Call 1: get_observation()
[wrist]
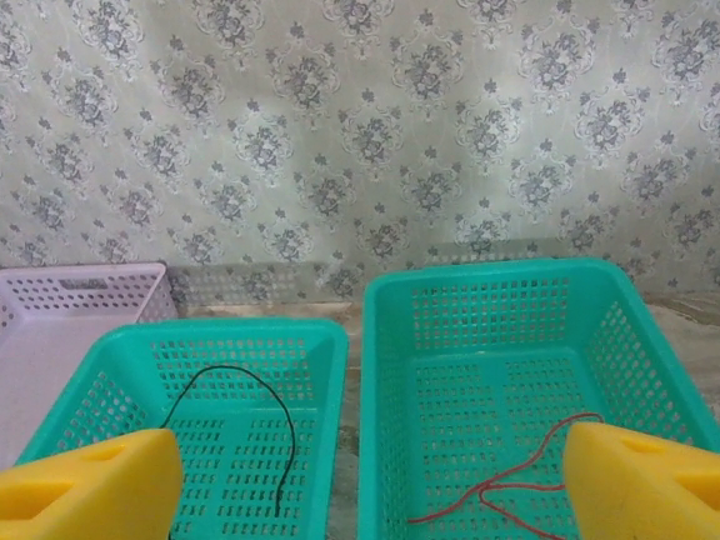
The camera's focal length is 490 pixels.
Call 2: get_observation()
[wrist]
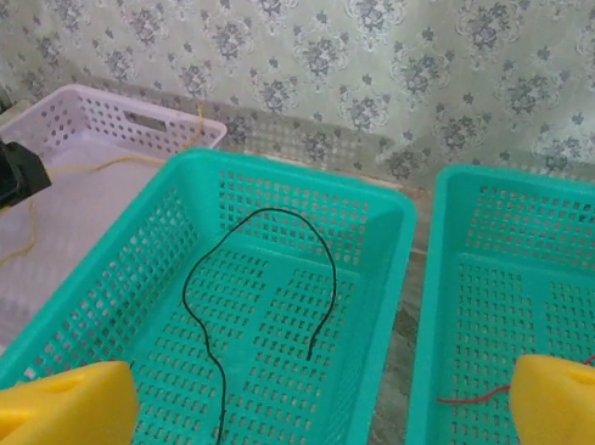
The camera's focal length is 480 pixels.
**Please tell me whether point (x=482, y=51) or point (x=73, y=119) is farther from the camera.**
point (x=73, y=119)

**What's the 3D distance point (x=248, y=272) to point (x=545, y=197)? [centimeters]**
32.3

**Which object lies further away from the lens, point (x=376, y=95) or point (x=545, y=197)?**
point (x=376, y=95)

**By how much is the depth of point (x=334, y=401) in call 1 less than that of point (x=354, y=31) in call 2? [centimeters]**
9.9

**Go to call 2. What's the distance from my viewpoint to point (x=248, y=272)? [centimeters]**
52.6

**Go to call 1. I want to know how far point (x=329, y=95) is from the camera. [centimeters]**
47.3

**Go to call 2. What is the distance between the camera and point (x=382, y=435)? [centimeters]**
40.9

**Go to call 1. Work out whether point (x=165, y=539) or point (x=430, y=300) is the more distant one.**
point (x=430, y=300)

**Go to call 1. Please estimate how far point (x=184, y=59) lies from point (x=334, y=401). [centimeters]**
34.7

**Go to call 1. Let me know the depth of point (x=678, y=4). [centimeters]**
39.6

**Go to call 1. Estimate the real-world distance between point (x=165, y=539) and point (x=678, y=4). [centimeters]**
50.7

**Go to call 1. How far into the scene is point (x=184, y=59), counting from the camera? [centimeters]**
46.2

